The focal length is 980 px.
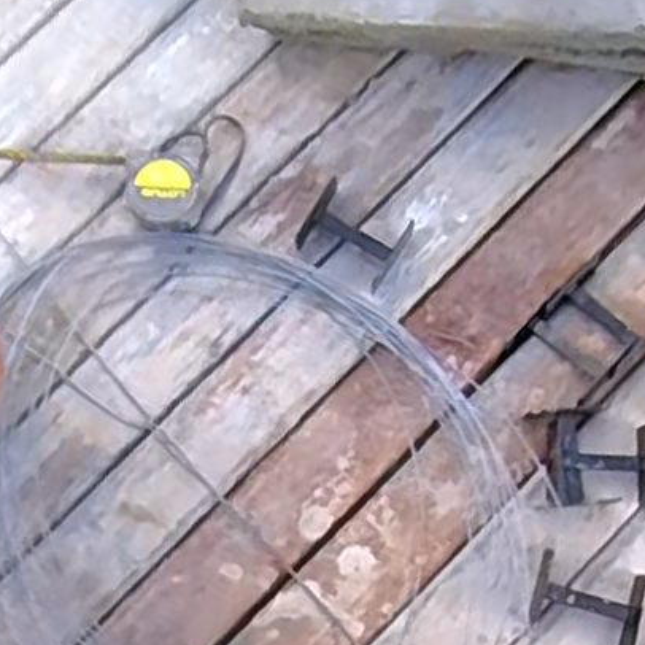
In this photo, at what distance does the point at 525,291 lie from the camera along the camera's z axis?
32.13 inches

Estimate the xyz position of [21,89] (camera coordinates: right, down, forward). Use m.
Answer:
(-0.260, -0.200, 0.854)

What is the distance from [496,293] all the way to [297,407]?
19.1 cm

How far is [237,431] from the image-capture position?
31.05 inches

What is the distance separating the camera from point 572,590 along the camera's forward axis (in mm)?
754

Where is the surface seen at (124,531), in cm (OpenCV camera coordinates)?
(-15.8, 16.6, 76.8)

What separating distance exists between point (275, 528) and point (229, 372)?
0.132 m

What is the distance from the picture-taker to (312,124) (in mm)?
850

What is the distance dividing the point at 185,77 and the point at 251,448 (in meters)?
0.329

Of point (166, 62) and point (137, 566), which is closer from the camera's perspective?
point (137, 566)

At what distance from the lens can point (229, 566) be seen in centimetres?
76.7

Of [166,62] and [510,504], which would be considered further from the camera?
[166,62]

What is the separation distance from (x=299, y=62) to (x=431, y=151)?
0.139 m

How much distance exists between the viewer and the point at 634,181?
0.840 metres

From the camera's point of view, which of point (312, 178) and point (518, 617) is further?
point (312, 178)

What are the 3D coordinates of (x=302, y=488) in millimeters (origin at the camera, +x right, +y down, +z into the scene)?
(-16, 134, 781)

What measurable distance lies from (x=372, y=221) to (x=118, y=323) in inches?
8.98

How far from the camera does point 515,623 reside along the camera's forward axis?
2.472ft

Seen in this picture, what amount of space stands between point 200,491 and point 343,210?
0.262 meters

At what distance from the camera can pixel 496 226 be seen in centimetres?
83.2

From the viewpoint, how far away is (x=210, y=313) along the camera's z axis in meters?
0.809
